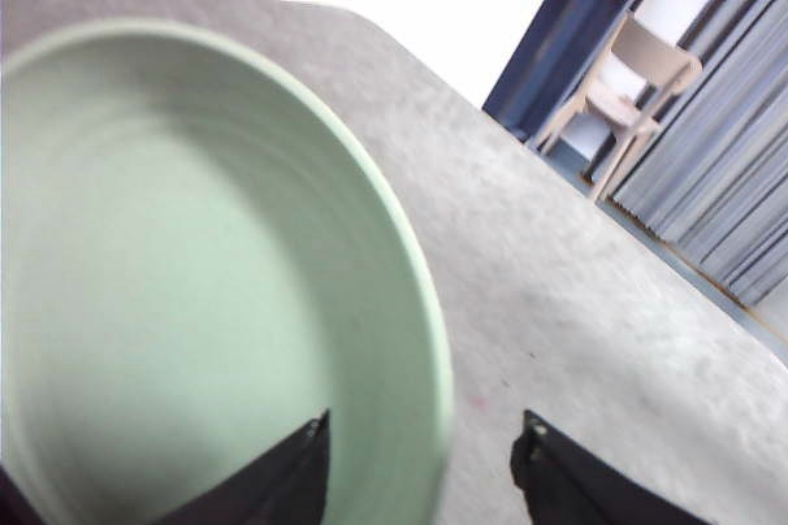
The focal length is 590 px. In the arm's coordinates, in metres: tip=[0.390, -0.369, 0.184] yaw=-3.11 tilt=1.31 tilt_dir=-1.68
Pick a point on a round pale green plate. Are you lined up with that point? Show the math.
Round pale green plate: pixel (197, 299)
Spot straight below the gripper: (364, 517)
Gap right in the picture ~ -0.062 m
Gap up in the picture ~ 0.067 m
Picture right, in the arm's axes = (cos(yaw), sin(yaw)) = (cos(-3.11), sin(-3.11)) = (-1.000, -0.032)
Picture up, in the arm's axes = (-sin(yaw), cos(yaw)) = (0.032, -1.000)
Move = gap right * picture right + gap up * picture up = -0.062 * (-1.000, -0.032) + 0.067 * (0.032, -1.000) = (0.064, -0.065) m
Target = tip + move = (0.390, -0.369) + (0.064, -0.065) = (0.454, -0.434) m
Length of the move = sqrt(0.064**2 + (-0.065)**2) = 0.091 m
Lined up (within 0.02 m)? 0.091 >= 0.02, so no
